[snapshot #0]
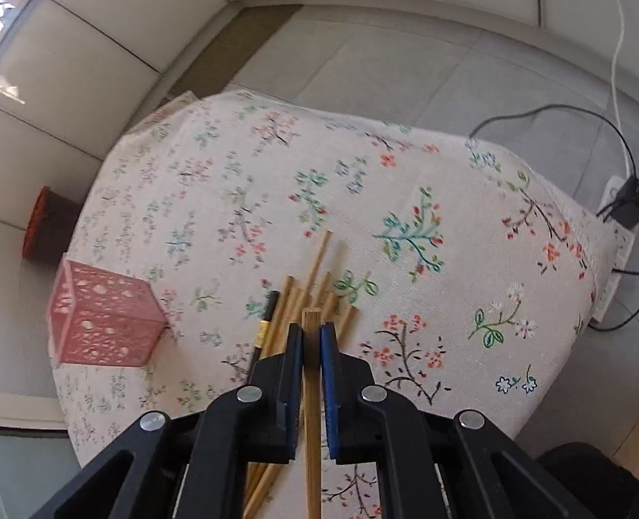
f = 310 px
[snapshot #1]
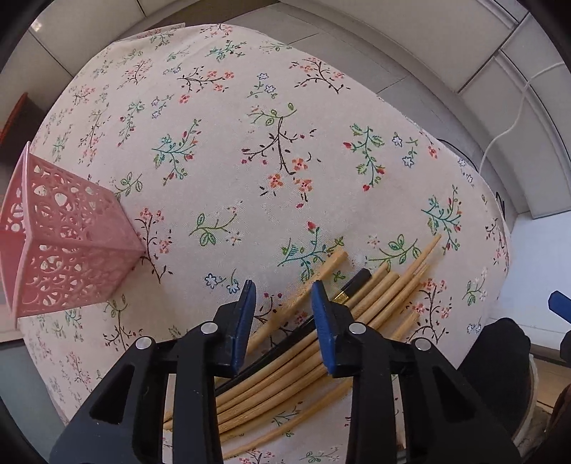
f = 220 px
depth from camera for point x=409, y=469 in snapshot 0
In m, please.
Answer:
0.050 meters.
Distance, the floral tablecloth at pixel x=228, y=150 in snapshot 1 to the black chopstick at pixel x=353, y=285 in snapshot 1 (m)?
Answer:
0.126 meters.
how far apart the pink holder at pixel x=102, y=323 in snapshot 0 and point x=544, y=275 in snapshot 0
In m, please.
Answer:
0.319 meters.
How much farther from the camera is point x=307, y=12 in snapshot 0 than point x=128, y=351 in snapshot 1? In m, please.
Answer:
0.688 meters.
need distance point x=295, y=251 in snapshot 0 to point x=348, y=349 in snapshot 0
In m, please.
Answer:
0.078 meters.
